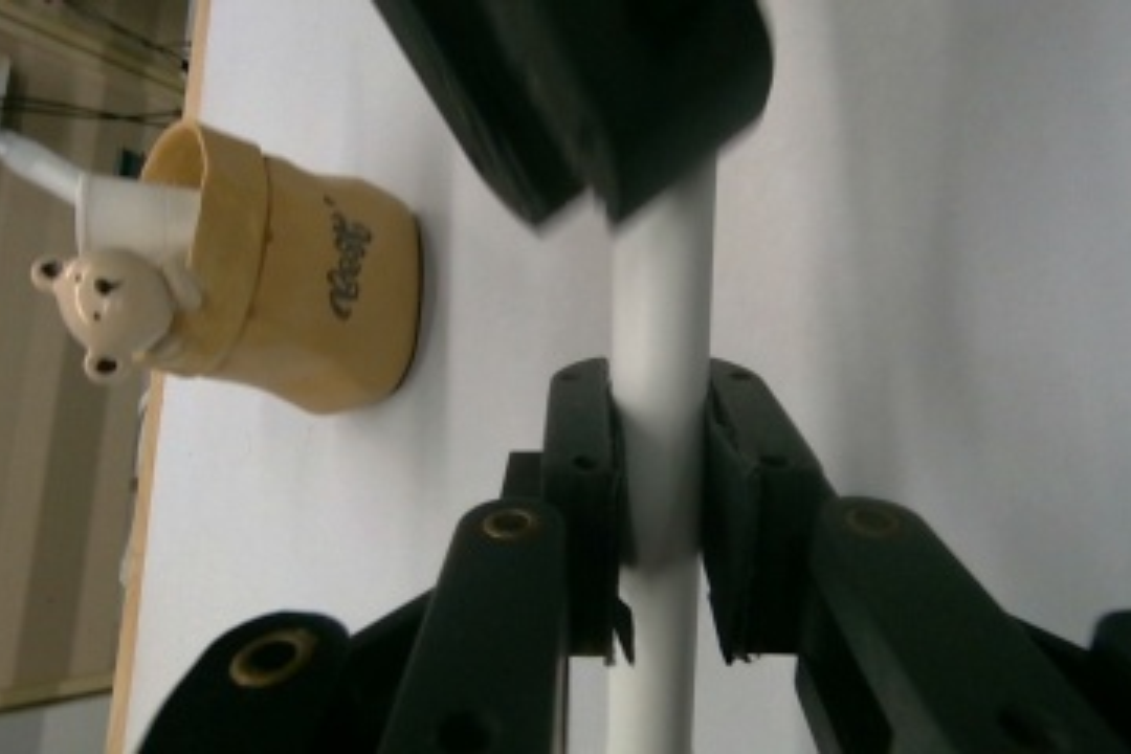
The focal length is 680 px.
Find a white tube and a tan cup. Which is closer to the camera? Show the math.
White tube: pixel (664, 243), depth: about 8.4 cm
Tan cup: pixel (296, 331), depth: about 20.8 cm
Compare the depths: 8.4 < 20.8
Closer to the camera: white tube
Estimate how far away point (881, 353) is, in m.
0.139
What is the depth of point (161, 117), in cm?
141.7
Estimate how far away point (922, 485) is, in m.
0.130
